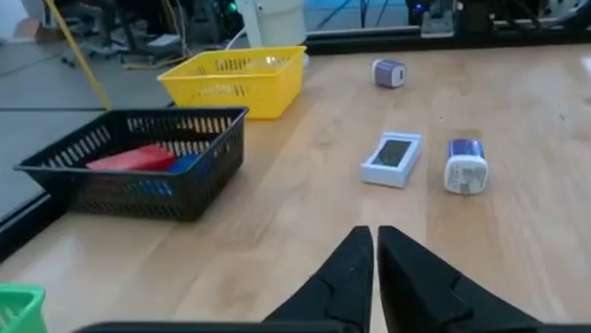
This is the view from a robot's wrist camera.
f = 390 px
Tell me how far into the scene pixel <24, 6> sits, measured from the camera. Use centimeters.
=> Roughly 506.9 cm
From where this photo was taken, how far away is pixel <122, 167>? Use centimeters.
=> Roughly 33.8 cm
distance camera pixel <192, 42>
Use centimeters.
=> Roughly 386.1 cm
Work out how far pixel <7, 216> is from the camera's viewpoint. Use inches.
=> Roughly 12.9 in
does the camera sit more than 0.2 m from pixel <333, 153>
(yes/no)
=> Yes
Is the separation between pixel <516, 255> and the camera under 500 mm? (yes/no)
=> Yes
